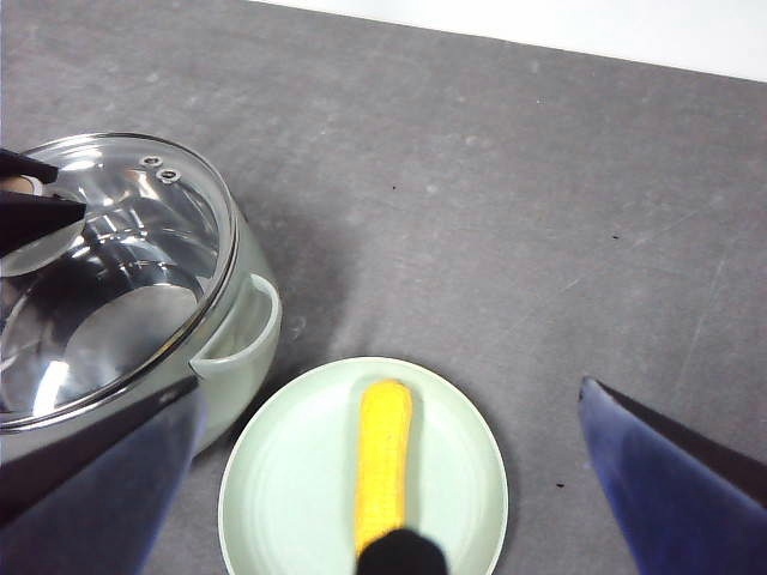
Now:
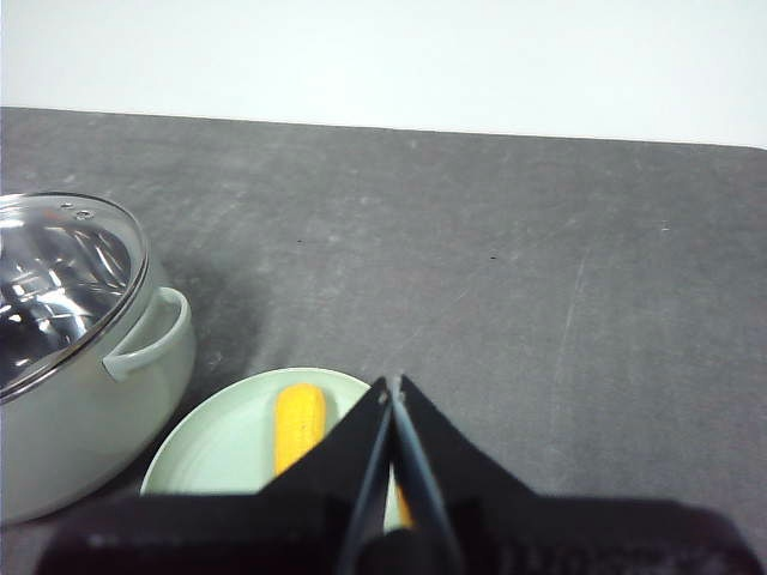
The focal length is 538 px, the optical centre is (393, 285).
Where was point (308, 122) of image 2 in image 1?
[413, 24]
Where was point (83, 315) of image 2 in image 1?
[168, 265]
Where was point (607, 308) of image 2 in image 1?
[745, 324]
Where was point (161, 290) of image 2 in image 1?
[251, 278]
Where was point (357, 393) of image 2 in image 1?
[446, 395]
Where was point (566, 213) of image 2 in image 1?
[712, 187]
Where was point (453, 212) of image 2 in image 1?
[574, 169]
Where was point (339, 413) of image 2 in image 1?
[425, 412]
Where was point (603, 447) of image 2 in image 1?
hidden
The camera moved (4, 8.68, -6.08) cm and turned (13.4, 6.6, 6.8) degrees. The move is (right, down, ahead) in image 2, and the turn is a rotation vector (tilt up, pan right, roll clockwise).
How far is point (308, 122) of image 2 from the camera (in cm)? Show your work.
Same point in image 1: (413, 24)
Lens distortion: small
With the camera's turn undone = (413, 24) rotated by (-13.4, -6.6, -6.8) degrees = (330, 168)
Shift in y = 168 - 122 = 46 px
Pixels from centre = 168 - 285 = -117 px
Depth = (focal length * move down - pixels from centre * move ahead) / shift = (538 * 8.68 - (-117) * (-6.08)) / 46 = (4669.84 - 711.36) / 46 = 3958.48 / 46 = 86.1 cm
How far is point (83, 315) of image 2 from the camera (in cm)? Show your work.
Same point in image 1: (168, 265)
Lens distortion: small
With the camera's turn undone = (168, 265) rotated by (-13.4, -6.6, -6.8) degrees = (91, 428)
Shift in y = 428 - 315 = 113 px
Pixels from centre = 428 - 285 = 143 px
Depth = (focal length * move down - pixels from centre * move ahead) / shift = (538 * 8.68 - 143 * (-6.08)) / 113 = (4669.84 - (-869.44)) / 113 = 5539.28 / 113 = 49.0 cm
